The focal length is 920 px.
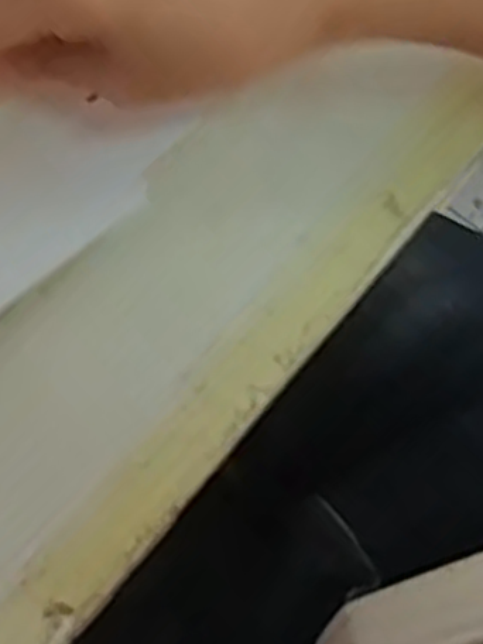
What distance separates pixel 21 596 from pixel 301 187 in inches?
5.51

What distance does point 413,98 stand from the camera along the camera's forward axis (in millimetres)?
299

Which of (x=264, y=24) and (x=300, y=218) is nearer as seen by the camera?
(x=264, y=24)

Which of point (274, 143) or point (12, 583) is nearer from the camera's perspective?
point (12, 583)

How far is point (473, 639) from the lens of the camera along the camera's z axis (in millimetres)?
360

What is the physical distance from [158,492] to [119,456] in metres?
0.014

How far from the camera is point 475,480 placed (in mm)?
416

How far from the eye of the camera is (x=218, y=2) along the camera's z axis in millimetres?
222

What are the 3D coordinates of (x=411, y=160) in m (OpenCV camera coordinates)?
(0.053, -0.051, 0.296)

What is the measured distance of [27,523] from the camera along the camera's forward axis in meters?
0.250

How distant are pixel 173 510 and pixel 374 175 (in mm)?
118

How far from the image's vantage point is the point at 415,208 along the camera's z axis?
292mm

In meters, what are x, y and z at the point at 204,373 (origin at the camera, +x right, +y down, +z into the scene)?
(-0.011, 0.014, 0.268)

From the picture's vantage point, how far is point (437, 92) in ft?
0.984

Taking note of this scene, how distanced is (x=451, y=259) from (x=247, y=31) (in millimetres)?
293

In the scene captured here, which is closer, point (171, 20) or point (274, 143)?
point (171, 20)

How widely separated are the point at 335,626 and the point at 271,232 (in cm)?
16.5

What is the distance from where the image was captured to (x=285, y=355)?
10.72 inches

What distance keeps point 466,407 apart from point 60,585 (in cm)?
24.1

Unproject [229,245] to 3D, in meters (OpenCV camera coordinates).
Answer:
(-0.004, -0.023, 0.280)

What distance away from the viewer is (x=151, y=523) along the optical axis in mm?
255
